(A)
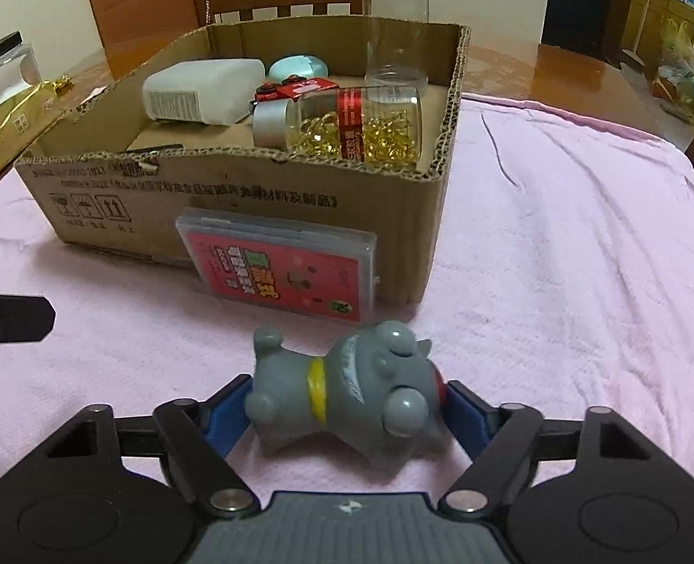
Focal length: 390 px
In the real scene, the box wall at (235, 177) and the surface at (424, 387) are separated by 10.3 cm, point to point.
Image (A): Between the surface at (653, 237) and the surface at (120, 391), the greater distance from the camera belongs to the surface at (653, 237).
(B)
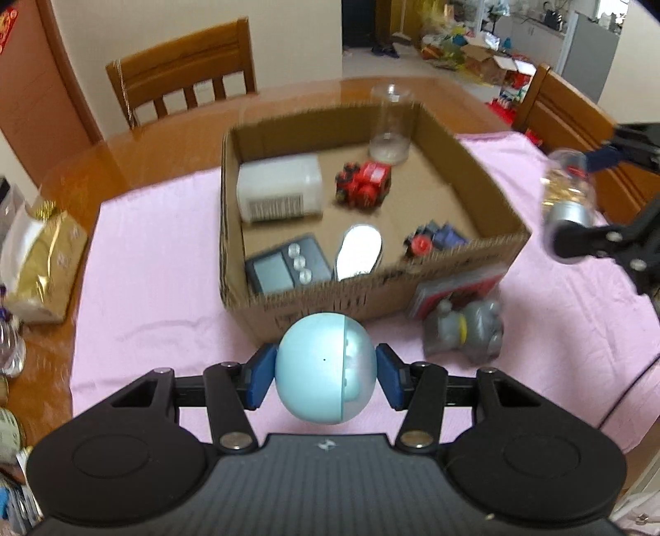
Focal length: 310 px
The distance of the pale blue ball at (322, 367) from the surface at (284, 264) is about 15.3 cm.
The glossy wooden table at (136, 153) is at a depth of 43.2 cm.
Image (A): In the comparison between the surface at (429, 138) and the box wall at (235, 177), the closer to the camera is the box wall at (235, 177).
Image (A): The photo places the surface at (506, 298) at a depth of 19.0 cm.
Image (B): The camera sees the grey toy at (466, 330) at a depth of 22.3 cm.
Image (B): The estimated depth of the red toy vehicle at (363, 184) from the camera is 29.7 cm.
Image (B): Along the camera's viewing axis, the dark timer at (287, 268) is 26.6 cm out.
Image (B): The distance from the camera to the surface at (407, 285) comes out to 22.3 cm.
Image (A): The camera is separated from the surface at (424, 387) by 11.8 cm.
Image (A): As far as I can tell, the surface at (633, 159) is 26.3 cm from the camera.
